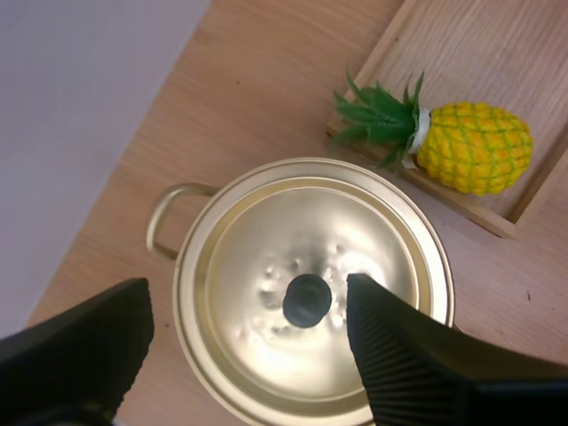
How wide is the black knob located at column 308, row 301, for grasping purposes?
That'd be about 2.5 centimetres.
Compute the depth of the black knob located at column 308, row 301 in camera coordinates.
I'd say 18.3 centimetres.
